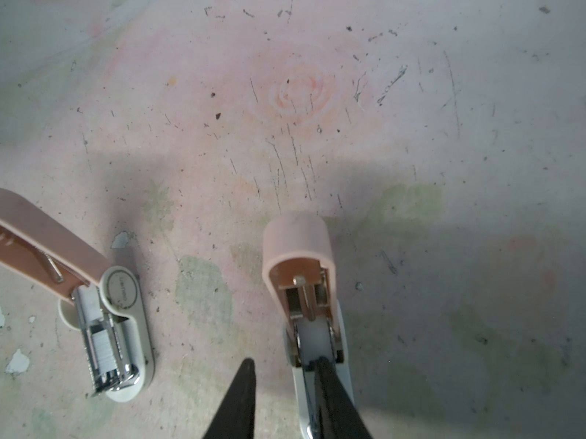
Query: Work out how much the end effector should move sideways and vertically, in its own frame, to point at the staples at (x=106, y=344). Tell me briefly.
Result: Move 9 centimetres to the left and 2 centimetres down.
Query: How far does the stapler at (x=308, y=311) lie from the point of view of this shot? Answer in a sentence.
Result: The picture puts the stapler at (x=308, y=311) at a depth of 10 centimetres.
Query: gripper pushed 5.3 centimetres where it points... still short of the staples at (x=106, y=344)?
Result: Nope
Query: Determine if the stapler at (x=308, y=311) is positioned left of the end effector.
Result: Nope
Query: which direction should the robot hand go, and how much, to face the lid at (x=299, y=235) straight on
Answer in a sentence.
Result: In the wrist camera view, aligning the jaws with the lid at (x=299, y=235) takes a move of 1 centimetre to the right and 5 centimetres up.
